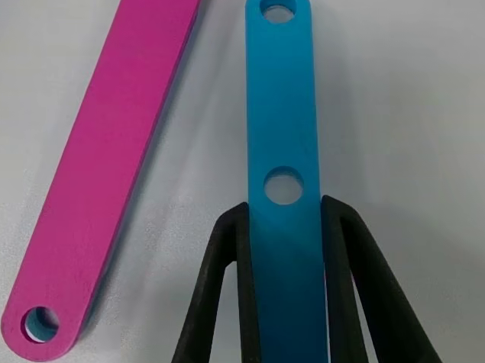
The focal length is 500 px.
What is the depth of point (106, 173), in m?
0.130
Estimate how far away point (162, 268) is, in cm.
14.0
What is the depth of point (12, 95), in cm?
14.3
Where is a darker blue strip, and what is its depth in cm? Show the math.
Location: (281, 112)
Edges: (249, 210), (320, 206)
Size in pixels = sqrt((320 - 249)^2 + (210 - 206)^2) = 71 px
Real size: about 1.8 cm
Distance from the camera = focal length * real size / size in pixels = 500 * 1.8 / 71 = 12.7 cm
